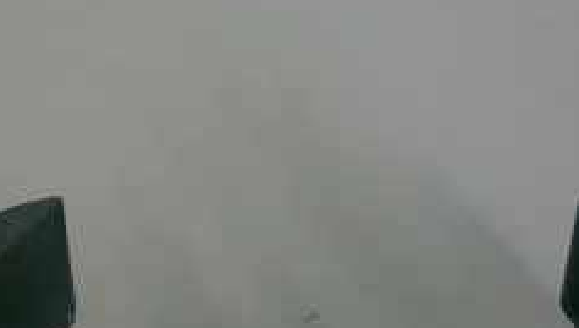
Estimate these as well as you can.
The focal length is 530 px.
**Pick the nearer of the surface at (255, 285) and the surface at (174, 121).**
The surface at (255, 285).

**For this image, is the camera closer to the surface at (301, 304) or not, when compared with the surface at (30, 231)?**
No.

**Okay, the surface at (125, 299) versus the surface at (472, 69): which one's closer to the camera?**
The surface at (125, 299).

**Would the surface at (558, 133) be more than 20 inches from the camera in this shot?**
No.

